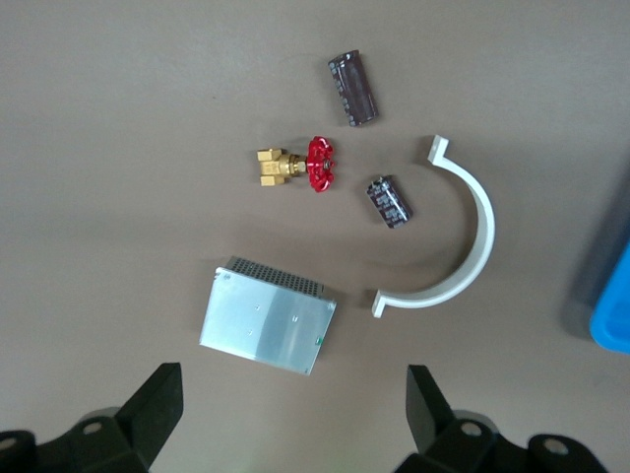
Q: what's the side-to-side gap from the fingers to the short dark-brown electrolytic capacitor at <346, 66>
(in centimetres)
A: 3.5 centimetres right
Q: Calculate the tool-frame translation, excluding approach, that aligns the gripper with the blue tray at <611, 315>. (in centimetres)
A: 34.3 centimetres right, 4.6 centimetres down
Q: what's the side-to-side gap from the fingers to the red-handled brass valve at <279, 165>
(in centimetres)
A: 2.8 centimetres left
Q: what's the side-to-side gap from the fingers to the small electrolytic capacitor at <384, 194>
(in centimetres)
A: 7.5 centimetres right
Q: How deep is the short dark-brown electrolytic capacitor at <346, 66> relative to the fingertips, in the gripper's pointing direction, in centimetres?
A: 19.1 centimetres
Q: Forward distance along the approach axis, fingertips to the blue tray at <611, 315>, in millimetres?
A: 263 millimetres
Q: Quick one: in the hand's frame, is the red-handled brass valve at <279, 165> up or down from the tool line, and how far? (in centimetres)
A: 11.7 centimetres up
